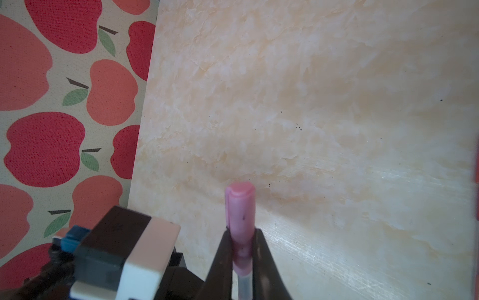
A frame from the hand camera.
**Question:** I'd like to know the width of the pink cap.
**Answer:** 0.5 inches.

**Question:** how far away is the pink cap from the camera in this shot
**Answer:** 3.0 inches.

